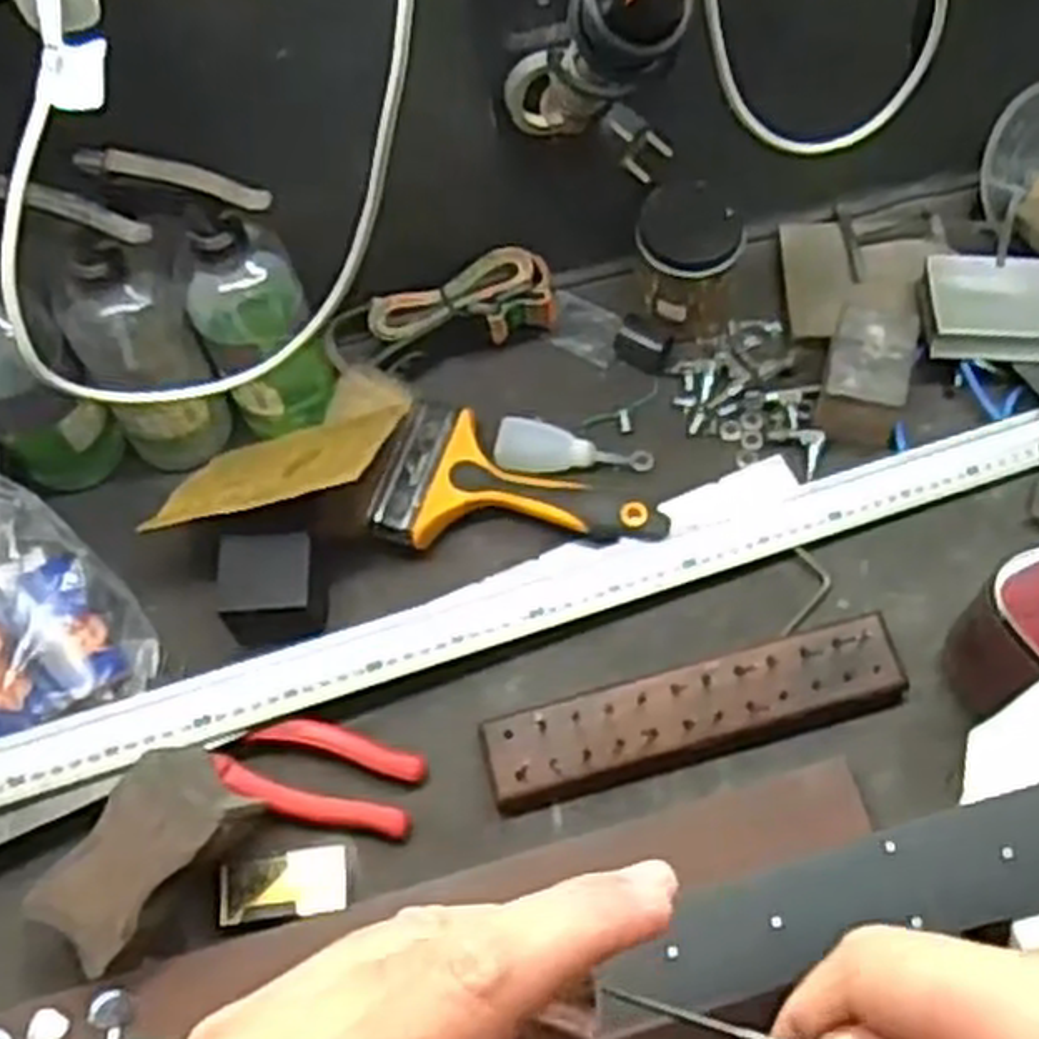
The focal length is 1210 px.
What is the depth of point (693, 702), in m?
0.699
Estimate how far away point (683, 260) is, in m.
0.767
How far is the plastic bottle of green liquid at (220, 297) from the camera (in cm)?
69.4
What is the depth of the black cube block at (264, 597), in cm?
71.5
